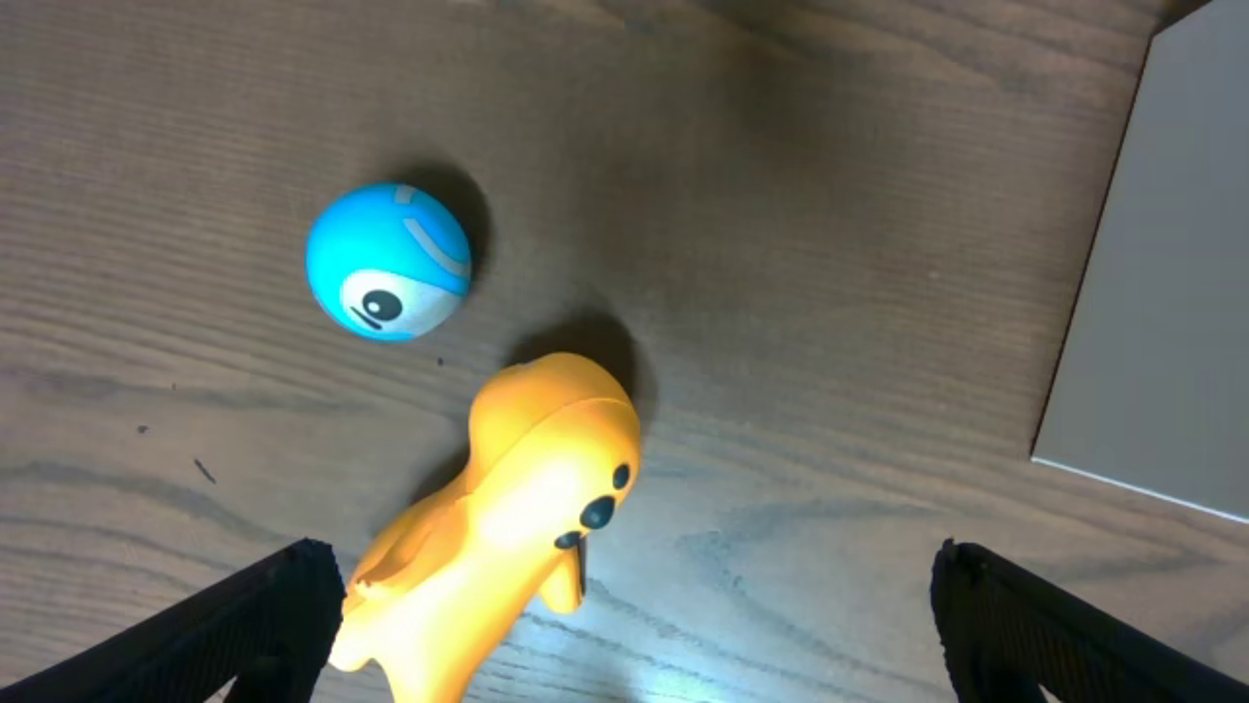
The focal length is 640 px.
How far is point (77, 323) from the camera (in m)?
0.277
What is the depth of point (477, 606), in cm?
21.2
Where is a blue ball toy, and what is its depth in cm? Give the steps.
Pixel: (387, 262)
Edges: (331, 205), (445, 320)
Span in the image = sqrt((445 - 331)**2 + (320 - 205)**2) = 162 px
Physical span ~ 5.6 cm
Depth = focal length * physical span / span in the image = 640 * 5.6 / 162 = 22.1 cm
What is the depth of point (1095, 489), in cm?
26.8
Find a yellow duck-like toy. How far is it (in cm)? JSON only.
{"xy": [479, 549], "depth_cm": 20.9}
